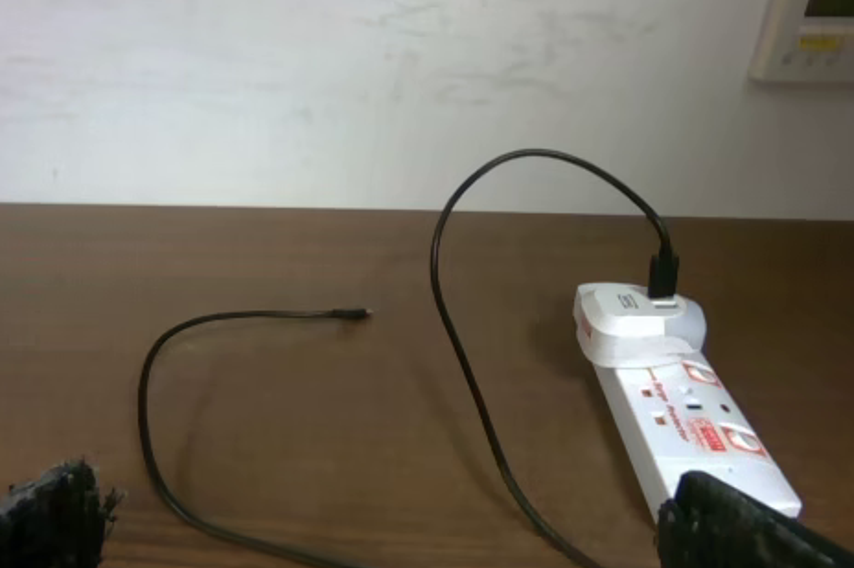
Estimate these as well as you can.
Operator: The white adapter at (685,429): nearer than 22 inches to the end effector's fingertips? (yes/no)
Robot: yes
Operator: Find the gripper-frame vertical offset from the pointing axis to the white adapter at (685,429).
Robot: down: 5.2 inches
